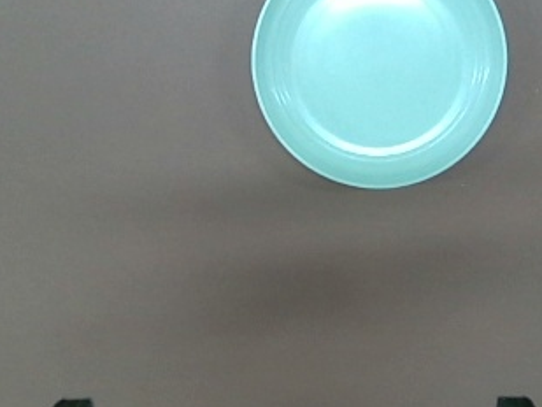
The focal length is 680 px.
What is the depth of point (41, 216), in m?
0.567
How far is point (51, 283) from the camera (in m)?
0.577
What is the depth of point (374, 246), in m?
0.575
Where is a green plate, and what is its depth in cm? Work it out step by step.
Location: (379, 41)
Opposite edges: (253, 59), (506, 59)
Span in pixels = 506 - 253 = 253 px
Physical span ≈ 19.5 cm
Depth = focal length · physical span / span in pixels = 680 · 19.5 / 253 = 52.4 cm
